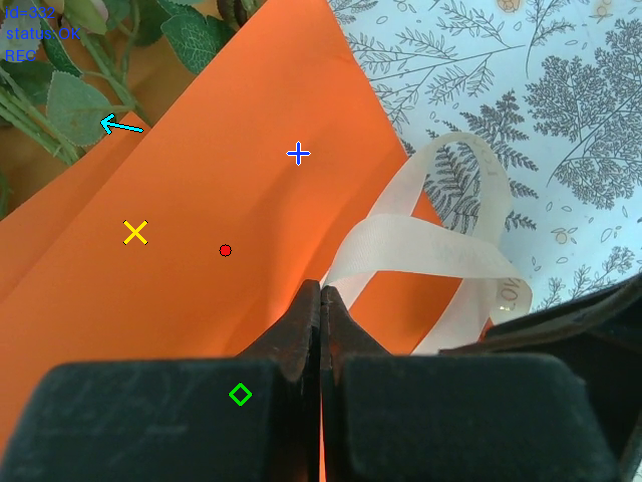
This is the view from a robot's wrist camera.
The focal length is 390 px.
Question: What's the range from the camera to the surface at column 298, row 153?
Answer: 7.9 in

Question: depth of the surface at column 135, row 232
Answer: 6.7 in

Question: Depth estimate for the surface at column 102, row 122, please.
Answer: 6.7 in

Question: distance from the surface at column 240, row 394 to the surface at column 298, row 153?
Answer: 7.0 in

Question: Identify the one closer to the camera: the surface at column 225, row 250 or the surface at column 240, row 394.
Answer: The surface at column 240, row 394

